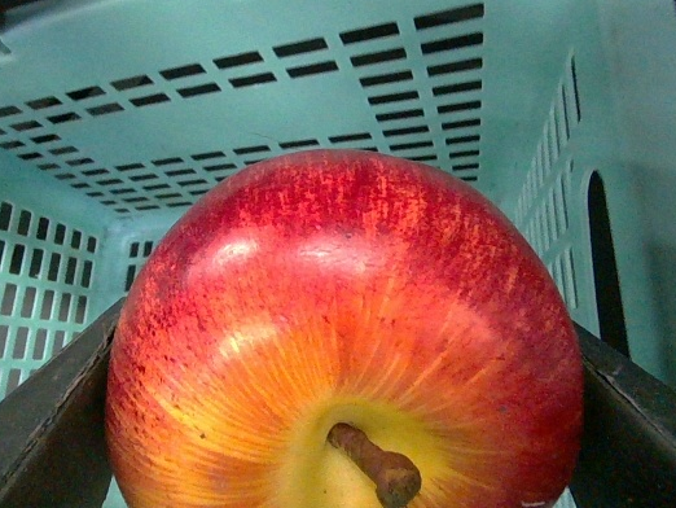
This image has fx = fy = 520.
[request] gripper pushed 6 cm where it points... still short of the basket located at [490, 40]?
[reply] Yep.
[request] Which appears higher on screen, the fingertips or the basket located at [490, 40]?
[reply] The basket located at [490, 40].
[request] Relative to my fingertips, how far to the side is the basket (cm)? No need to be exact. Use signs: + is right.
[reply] +7
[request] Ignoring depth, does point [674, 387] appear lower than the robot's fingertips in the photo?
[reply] Yep.
